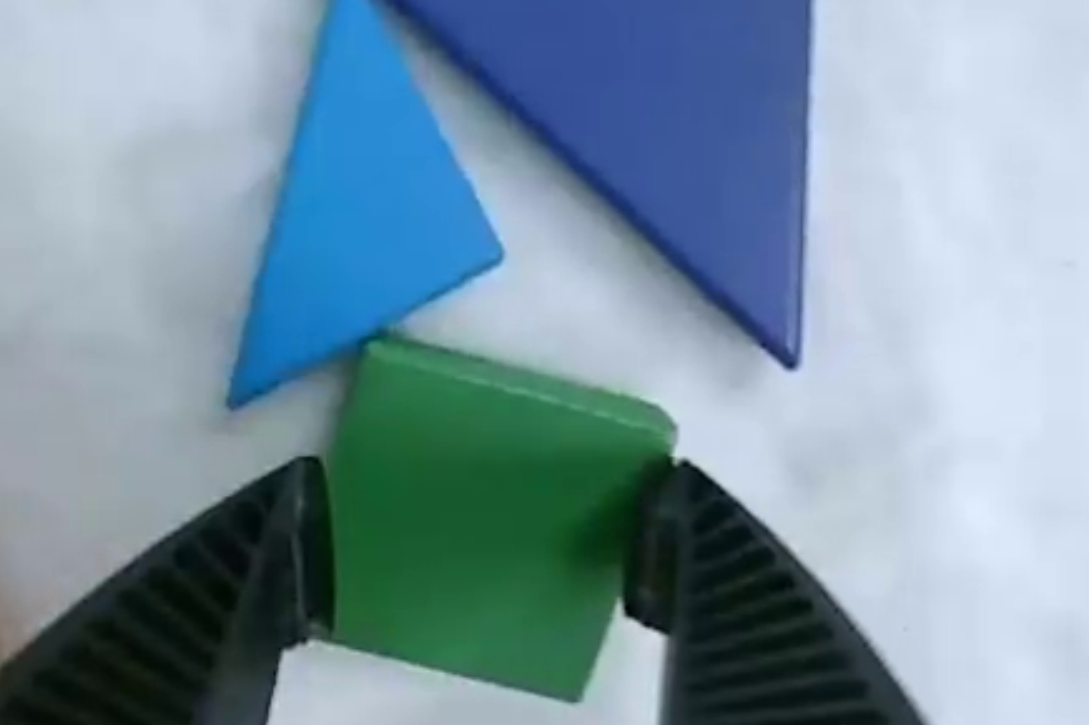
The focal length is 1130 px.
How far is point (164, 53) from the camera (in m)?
0.123
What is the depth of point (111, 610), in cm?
10.3
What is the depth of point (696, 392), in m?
0.128
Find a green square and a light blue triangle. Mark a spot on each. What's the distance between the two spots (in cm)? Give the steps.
Green square: at (475, 583), depth ≈ 12.8 cm
Light blue triangle: at (362, 201), depth ≈ 11.9 cm
Offset across the image ≈ 4.4 cm
Depth offset = 12.8 - 11.9 = 0.9 cm
Straight-line distance = √(offset across the image² + depth offset²) = √(4.4² + 0.9²) = 4.5 cm
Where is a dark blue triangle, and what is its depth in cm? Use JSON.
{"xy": [651, 61], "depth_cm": 11.3}
